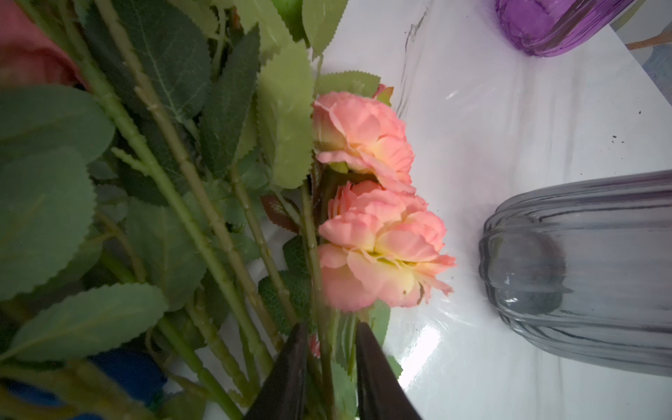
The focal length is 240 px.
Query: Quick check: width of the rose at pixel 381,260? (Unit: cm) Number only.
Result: 5.3
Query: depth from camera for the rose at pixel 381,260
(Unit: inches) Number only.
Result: 3.7
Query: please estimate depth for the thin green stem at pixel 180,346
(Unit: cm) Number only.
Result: 10.2
